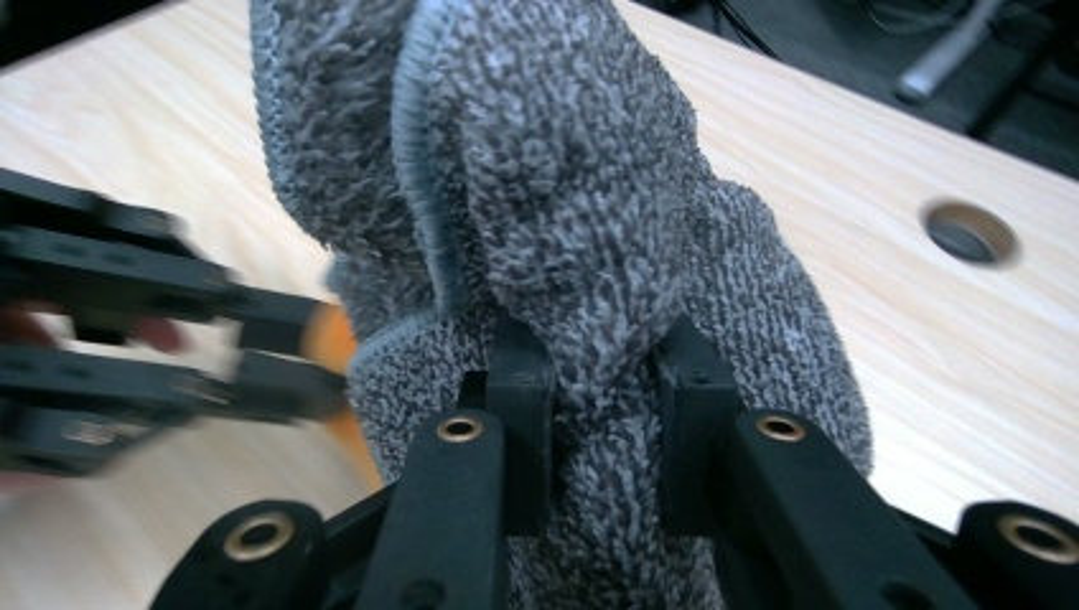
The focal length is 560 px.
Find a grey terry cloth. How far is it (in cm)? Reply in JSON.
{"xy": [484, 158], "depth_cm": 7.0}
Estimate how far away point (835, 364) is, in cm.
9.3
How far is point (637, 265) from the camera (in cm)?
7.8
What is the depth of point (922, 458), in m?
0.232
